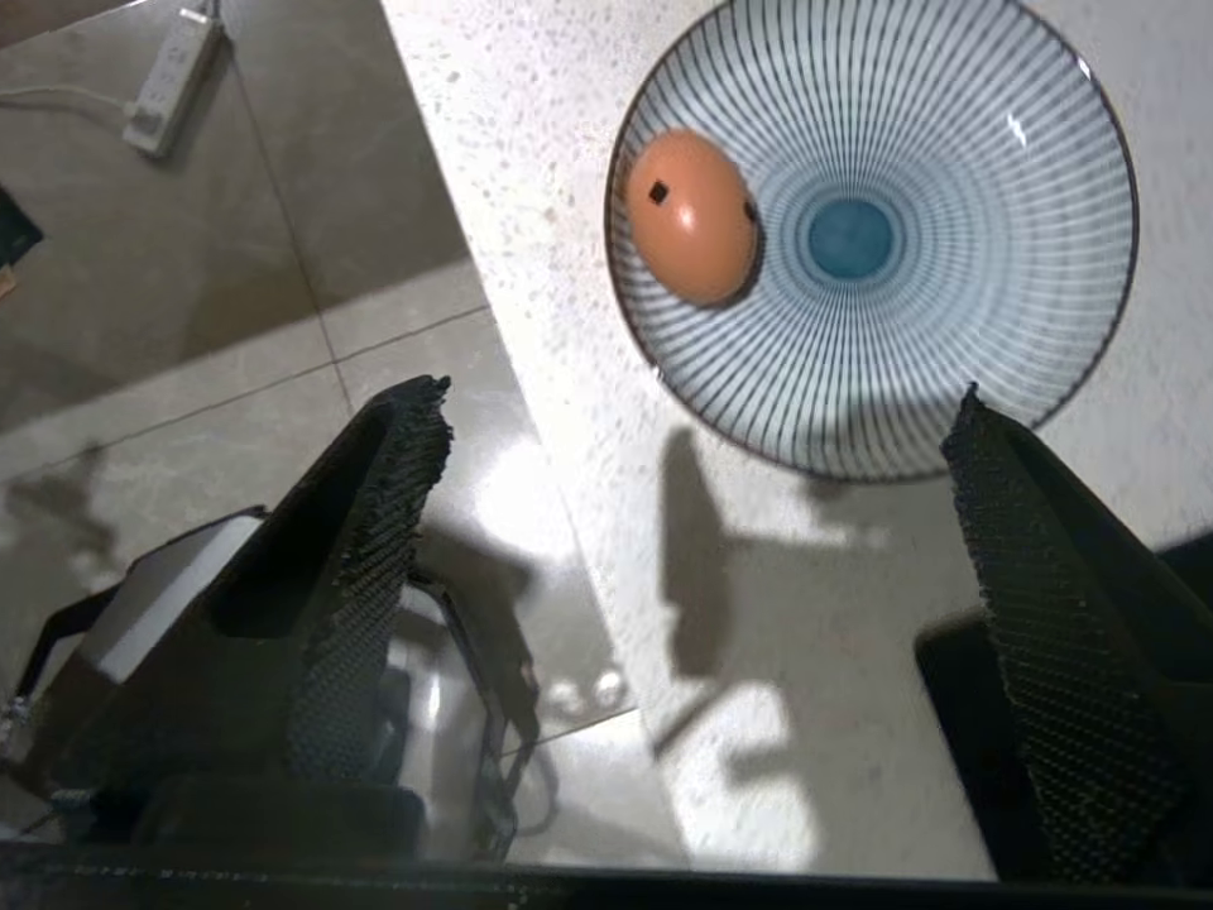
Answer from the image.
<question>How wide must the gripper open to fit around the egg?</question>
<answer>Approximately 40 millimetres.</answer>
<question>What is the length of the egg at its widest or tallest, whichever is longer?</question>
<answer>Approximately 59 millimetres.</answer>
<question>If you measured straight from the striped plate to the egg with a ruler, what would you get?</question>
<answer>Approximately 130 millimetres.</answer>
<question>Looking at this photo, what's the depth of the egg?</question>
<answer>Approximately 261 millimetres.</answer>
